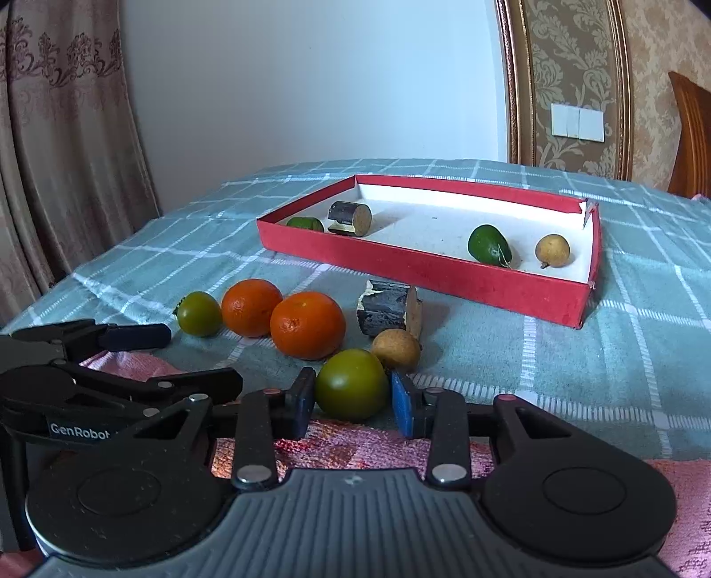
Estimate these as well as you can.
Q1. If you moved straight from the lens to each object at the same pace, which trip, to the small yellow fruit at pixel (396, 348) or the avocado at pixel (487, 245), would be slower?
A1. the avocado

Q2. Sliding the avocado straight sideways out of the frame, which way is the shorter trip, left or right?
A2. right

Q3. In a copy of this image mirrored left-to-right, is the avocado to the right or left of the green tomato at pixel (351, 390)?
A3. left

